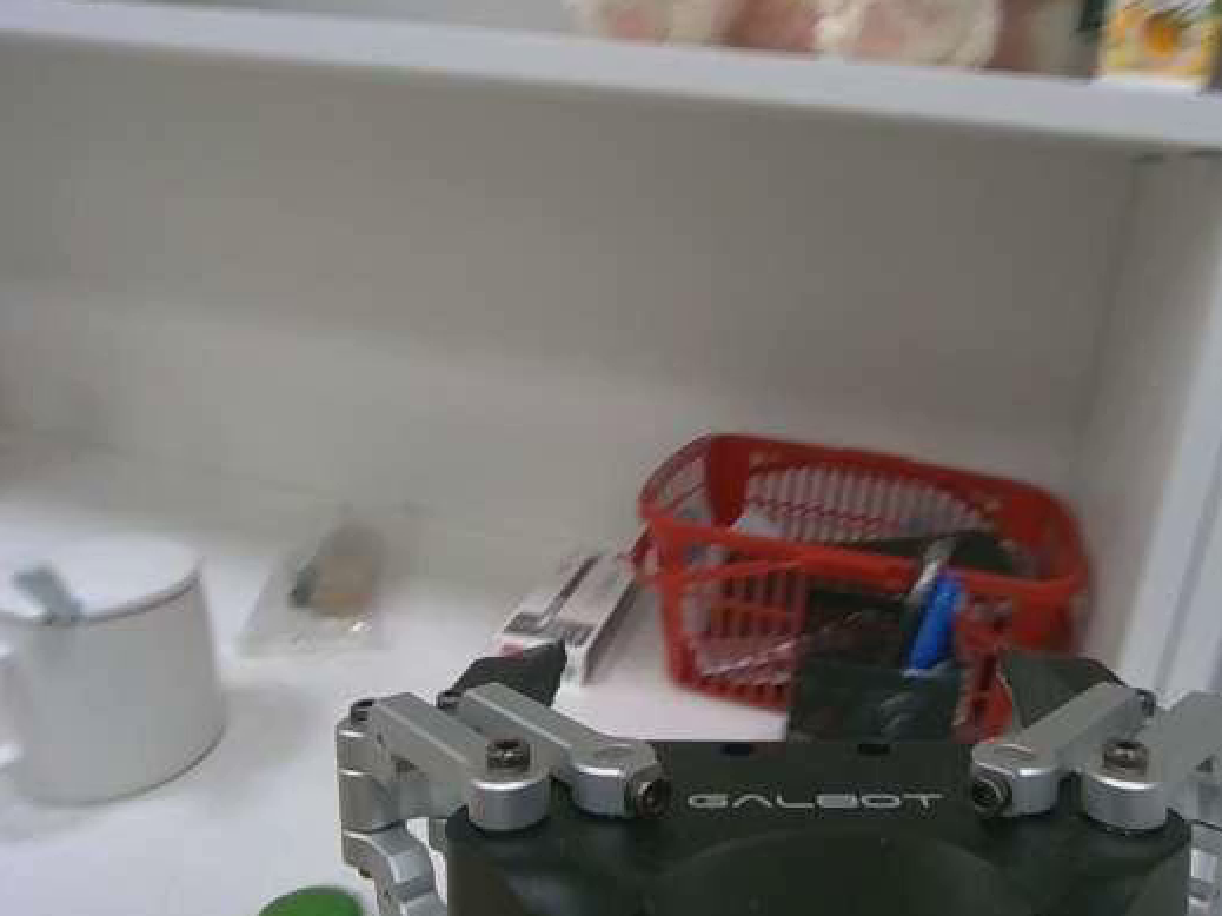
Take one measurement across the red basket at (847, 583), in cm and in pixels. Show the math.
True span: about 23.5 cm
Edges: (656, 558), (1074, 613)
Span in the image = sqrt((1074 - 656)^2 + (613 - 558)^2) = 422 px
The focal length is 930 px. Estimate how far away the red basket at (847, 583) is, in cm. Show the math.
Distance = focal length * true span / span in the image = 930 * 23.5 / 422 = 51.8 cm
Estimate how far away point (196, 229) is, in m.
0.73
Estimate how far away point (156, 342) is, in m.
0.77
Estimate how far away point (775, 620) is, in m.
0.51
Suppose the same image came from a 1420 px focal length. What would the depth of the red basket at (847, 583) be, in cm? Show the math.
Distance = focal length * true span / span in the image = 1420 * 23.5 / 422 = 79.1 cm
